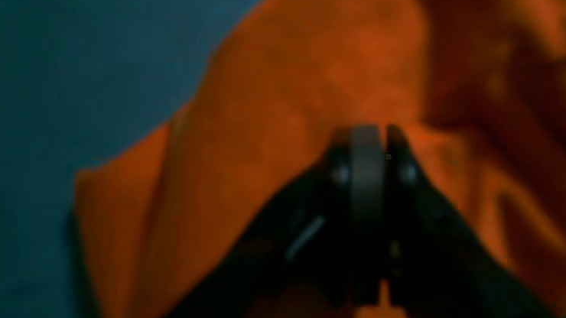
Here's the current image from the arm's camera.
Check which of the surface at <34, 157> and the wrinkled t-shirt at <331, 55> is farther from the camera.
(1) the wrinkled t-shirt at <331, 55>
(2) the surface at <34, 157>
2
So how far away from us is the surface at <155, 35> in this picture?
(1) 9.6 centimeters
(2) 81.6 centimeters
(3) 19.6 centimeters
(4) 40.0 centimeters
3
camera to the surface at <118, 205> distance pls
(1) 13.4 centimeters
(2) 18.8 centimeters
2
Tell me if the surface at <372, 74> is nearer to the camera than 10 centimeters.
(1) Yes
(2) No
2
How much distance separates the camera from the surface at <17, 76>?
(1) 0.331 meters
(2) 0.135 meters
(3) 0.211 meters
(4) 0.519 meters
3
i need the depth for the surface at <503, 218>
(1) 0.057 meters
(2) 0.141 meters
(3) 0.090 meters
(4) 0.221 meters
2
